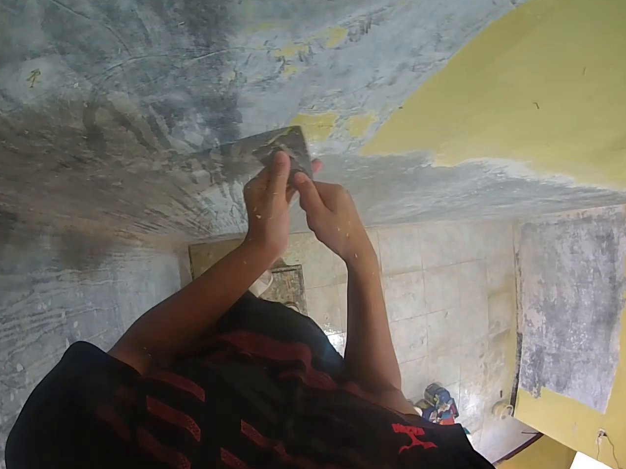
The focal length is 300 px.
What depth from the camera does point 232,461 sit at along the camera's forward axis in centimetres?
14.6

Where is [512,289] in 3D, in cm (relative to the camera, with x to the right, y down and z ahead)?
(209.5, 51.8, 262.9)

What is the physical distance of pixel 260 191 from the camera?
0.39 m

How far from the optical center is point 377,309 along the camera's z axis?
1.346 ft

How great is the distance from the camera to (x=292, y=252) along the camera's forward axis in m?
2.17

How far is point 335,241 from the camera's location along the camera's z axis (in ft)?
1.30

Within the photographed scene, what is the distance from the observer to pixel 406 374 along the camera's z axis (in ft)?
7.92

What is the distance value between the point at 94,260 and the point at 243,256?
652mm

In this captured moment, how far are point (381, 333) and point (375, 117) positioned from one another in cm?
29.6

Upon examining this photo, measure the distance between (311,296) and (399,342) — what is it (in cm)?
87.1

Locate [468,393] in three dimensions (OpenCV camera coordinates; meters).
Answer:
(1.592, 1.545, 2.446)

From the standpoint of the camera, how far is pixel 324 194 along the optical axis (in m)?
0.40

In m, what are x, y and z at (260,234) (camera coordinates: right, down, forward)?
(-0.066, -0.001, 0.380)

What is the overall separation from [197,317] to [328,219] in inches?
8.34

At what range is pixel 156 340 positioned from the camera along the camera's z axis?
0.34 m

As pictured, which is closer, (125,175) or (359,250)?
(359,250)

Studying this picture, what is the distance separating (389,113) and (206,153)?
264 mm

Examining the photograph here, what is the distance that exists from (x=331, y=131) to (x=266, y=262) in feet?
0.65

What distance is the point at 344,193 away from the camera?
0.41m
